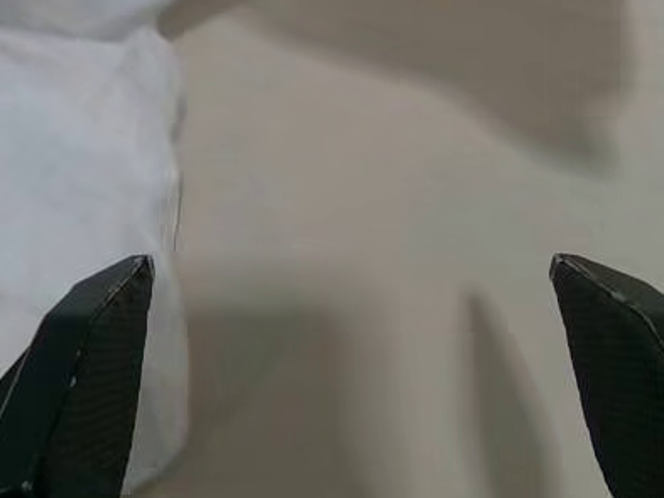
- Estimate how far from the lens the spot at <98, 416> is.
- The depth is 8.1 centimeters.
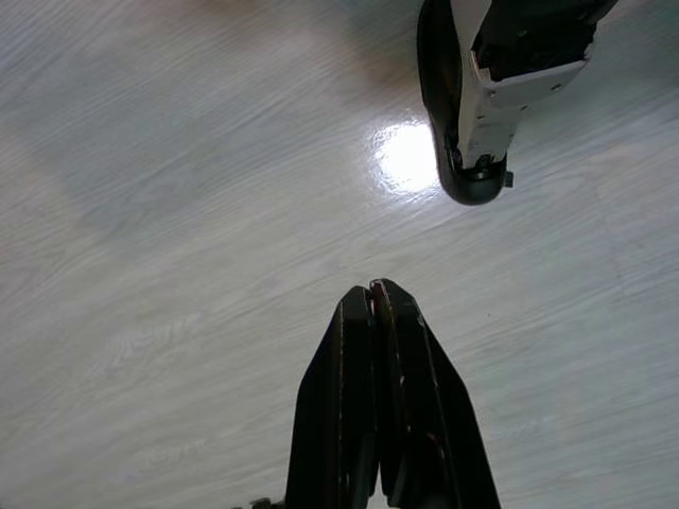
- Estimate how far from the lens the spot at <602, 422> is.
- The depth is 55.6 centimeters.
